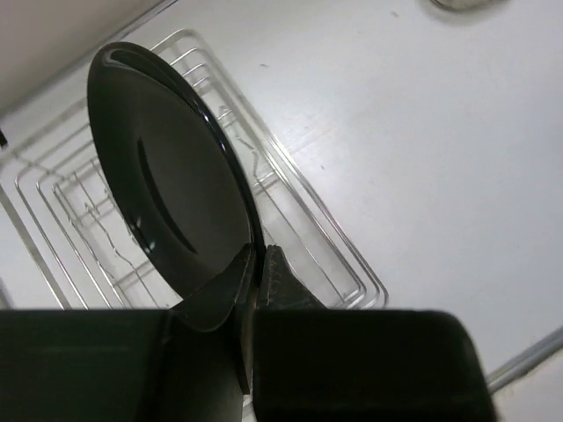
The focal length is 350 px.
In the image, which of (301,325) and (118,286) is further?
(118,286)

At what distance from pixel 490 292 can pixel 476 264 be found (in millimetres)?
40

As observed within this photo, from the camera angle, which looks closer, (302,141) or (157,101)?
(157,101)

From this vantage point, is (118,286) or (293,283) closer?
(293,283)

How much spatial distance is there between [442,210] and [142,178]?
1.319 feet

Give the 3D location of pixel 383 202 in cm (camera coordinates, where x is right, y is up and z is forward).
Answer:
(15.0, 1.6, 47.8)

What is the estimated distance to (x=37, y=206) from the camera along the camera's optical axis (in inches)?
20.29

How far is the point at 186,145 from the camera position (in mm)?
174

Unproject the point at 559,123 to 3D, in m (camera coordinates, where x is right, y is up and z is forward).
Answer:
(0.389, 0.124, 0.466)

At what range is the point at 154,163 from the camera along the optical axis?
0.206m

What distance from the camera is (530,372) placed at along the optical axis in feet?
1.439

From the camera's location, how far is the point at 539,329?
0.444 metres

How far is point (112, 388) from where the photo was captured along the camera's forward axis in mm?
30

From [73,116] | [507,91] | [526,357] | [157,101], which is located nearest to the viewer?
[157,101]

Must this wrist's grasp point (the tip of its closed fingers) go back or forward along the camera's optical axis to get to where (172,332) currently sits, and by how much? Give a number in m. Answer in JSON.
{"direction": "back", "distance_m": 0.109}

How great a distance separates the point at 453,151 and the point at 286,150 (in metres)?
0.232

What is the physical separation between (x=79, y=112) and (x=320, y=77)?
37.0 centimetres

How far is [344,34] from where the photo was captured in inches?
19.86

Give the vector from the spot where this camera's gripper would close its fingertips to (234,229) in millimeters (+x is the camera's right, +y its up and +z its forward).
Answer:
(-15, 9, 25)

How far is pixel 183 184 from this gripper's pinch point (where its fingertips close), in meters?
0.073

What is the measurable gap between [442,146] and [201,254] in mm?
403

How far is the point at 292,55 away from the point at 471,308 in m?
0.433

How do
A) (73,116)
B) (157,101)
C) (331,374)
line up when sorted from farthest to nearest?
(73,116) → (157,101) → (331,374)

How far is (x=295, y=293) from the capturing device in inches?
3.58

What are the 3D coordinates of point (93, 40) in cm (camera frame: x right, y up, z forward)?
(-28.0, 26.8, 52.8)

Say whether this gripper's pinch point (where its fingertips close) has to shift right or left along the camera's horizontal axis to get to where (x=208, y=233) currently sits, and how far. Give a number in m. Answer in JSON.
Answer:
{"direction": "left", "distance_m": 0.033}

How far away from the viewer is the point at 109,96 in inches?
7.57
